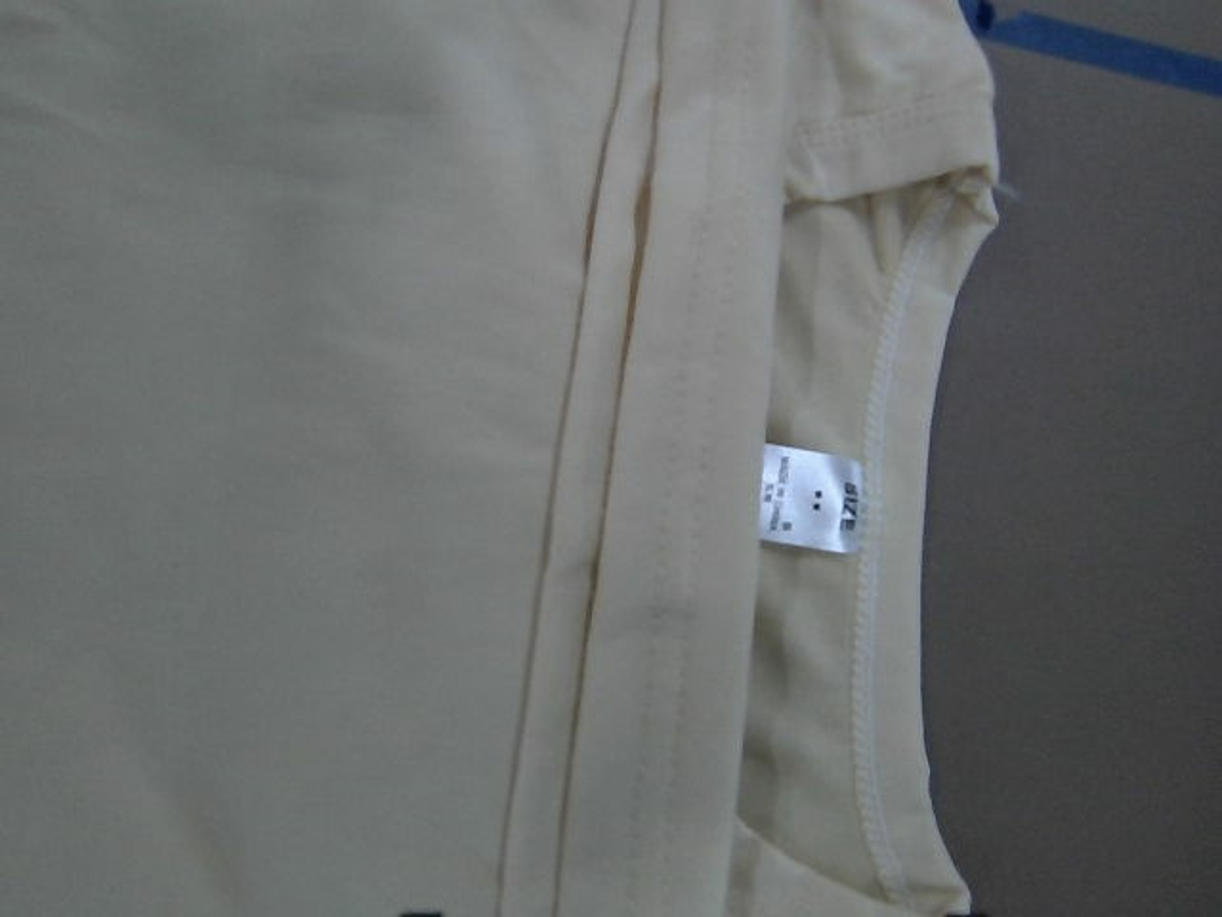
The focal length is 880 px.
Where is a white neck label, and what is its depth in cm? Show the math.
Pixel: (808, 488)
Edge pixels: (760, 492), (862, 506)
Size in the image = sqrt((862 - 760)**2 + (506 - 492)**2) = 103 px
True size ~ 2.3 cm
Distance = focal length * true size / size in the image = 880 * 2.3 / 103 = 19.7 cm
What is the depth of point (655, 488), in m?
0.182
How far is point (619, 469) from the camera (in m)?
0.181
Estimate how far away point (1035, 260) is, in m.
0.211
